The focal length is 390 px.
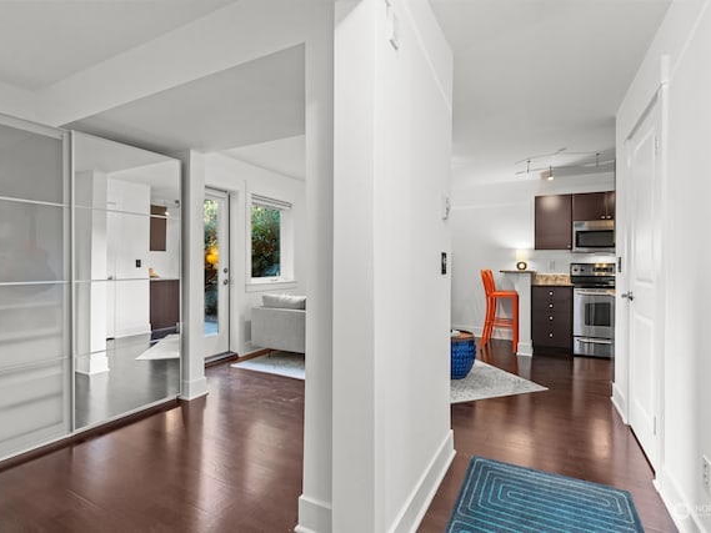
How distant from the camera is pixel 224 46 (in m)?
2.06

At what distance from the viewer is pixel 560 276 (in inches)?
209

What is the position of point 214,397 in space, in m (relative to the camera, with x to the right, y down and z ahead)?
(-1.24, 1.15, 3.44)

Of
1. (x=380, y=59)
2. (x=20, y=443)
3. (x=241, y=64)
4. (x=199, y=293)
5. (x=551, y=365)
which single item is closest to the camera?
(x=380, y=59)

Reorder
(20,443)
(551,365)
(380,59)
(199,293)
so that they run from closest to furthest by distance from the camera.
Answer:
(380,59), (20,443), (199,293), (551,365)

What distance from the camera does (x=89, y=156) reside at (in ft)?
9.12

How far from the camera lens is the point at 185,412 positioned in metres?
3.11

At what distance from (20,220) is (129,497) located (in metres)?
1.81

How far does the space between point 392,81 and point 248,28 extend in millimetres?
960

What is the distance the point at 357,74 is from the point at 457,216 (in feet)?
17.6

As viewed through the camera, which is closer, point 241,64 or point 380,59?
point 380,59

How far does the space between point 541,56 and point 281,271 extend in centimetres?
442

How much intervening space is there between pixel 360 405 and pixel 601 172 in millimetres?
5197

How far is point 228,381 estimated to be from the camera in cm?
392

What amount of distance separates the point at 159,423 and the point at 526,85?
3684 millimetres

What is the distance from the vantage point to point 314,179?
164 cm

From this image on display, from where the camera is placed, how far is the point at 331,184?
161cm

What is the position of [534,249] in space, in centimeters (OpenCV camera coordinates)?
(266, -26, 572)

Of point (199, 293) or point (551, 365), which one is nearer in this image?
point (199, 293)

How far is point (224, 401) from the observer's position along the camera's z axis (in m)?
3.34

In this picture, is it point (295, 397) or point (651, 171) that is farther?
point (295, 397)

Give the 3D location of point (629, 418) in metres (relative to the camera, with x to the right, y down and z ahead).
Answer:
(1.94, 1.08, 2.71)

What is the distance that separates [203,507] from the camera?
189 centimetres
